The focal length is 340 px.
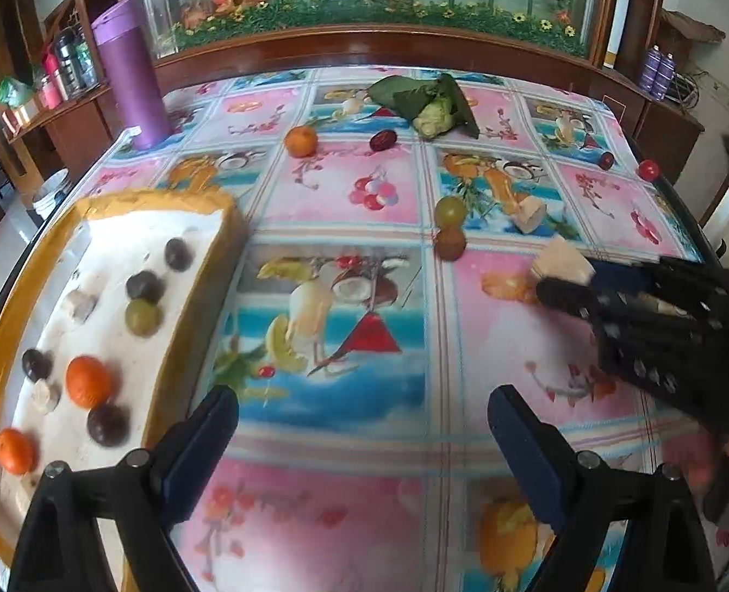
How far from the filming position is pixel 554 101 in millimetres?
369

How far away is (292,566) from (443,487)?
0.277ft

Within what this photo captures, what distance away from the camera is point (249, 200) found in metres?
0.267

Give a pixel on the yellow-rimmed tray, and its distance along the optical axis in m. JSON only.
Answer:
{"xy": [188, 201], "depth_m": 0.218}

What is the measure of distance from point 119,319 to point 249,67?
1.196 metres

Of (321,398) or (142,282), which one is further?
(142,282)

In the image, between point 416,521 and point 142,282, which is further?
point 142,282

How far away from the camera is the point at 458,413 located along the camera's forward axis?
0.164 m

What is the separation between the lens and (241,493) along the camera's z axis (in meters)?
0.139

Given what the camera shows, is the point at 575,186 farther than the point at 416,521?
Yes

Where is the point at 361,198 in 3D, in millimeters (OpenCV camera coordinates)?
(-3, -78, 261)

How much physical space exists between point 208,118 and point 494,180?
382 millimetres

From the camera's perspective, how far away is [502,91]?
37.4 centimetres

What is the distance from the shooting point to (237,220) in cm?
21.2

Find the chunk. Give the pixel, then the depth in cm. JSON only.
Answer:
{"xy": [563, 261], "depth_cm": 16.7}

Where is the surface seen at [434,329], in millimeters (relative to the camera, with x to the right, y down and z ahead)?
(41, 20, 194)

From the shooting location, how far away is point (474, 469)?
0.147m

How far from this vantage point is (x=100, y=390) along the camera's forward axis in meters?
0.148

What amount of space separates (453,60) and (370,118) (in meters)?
0.903
